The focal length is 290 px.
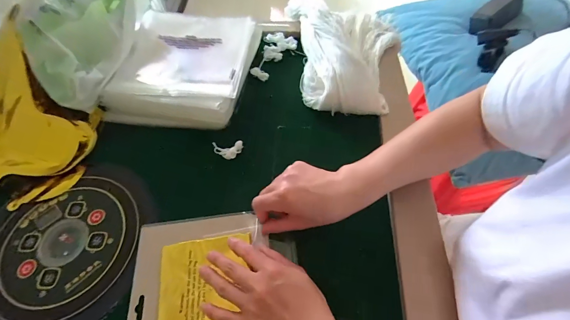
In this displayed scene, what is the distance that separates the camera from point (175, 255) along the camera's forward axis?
0.35 meters

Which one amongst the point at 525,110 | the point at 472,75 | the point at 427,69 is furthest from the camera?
the point at 427,69

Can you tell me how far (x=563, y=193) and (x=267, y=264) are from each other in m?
0.26

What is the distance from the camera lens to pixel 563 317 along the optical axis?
0.651 feet

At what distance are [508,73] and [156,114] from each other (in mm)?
454

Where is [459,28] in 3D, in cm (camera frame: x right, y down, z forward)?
(44.6, -33.5, 74.4)

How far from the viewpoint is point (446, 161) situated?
351 millimetres

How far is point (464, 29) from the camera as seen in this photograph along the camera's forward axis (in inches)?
28.88

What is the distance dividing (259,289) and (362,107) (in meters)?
0.30

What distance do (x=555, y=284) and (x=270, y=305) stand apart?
22.3 centimetres

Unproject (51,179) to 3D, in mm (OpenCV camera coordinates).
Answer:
(-349, 30, 435)

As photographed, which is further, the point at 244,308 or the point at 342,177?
the point at 342,177

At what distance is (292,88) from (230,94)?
0.13m

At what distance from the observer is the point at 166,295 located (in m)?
0.33

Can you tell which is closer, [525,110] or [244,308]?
[525,110]

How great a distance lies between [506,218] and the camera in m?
0.26

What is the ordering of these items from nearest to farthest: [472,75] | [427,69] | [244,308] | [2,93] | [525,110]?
1. [525,110]
2. [244,308]
3. [2,93]
4. [472,75]
5. [427,69]

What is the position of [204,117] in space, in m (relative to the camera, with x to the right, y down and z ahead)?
(-0.123, -0.065, 0.447)

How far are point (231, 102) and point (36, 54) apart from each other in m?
0.29

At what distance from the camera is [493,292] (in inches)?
9.69

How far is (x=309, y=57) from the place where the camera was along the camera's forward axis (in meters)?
0.50

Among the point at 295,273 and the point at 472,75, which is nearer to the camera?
the point at 295,273

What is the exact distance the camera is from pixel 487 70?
65.1 cm
